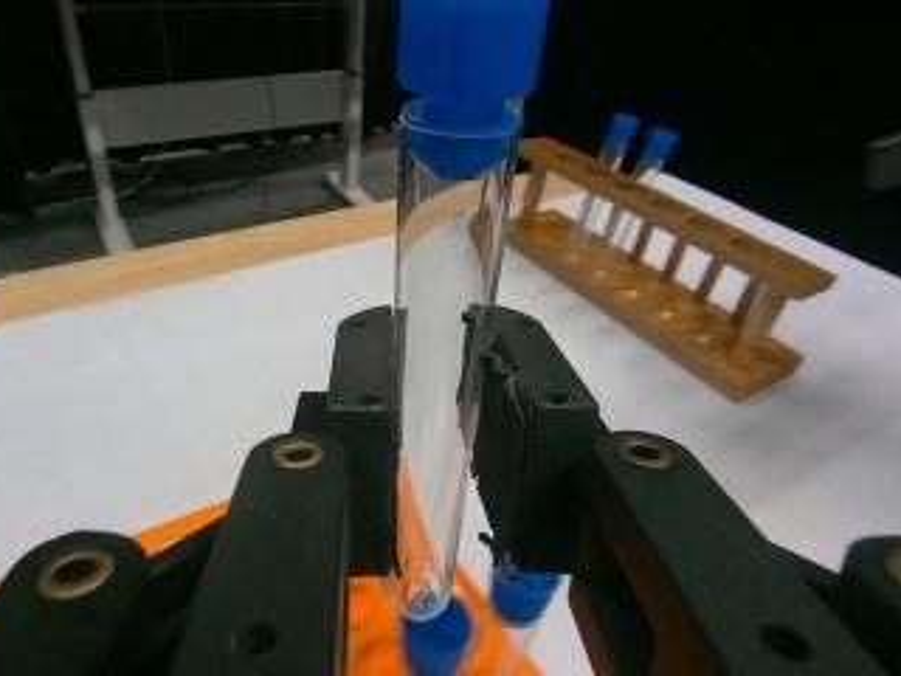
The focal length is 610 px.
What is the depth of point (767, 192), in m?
1.089
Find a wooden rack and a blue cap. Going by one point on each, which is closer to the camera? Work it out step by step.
Wooden rack: pixel (710, 336), depth ≈ 41.3 cm
Blue cap: pixel (437, 640), depth ≈ 13.1 cm
Compare the depths: 13.1 < 41.3
Closer: blue cap
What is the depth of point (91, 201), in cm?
190.7
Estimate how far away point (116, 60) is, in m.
1.760
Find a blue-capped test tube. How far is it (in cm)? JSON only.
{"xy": [471, 43], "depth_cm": 5.4}
